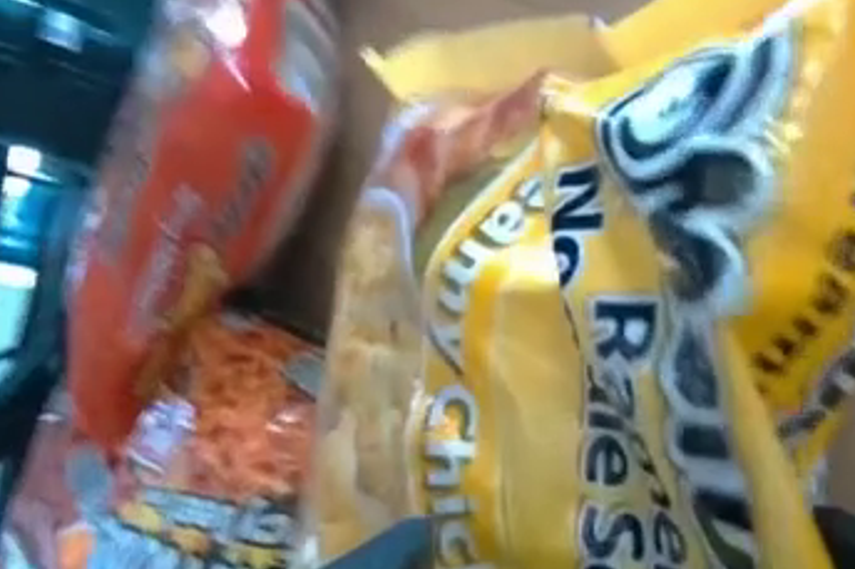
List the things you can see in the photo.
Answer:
There is a yellow ramen noodle packet, a shiny red-orange packet, another packet with an orange pattern below it, and dark gripper tips at the bottom edge.
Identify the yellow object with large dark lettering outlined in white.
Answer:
It is a packet of creamy chicken ramen noodles.
How far must the end effector travel sideways and vertically to aim directly at the yellow packet located at x=726, y=431? Give it in m.
Answer:
Right: 0.007 m and up: 0.027 m.
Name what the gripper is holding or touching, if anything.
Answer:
The yellow noodle packet
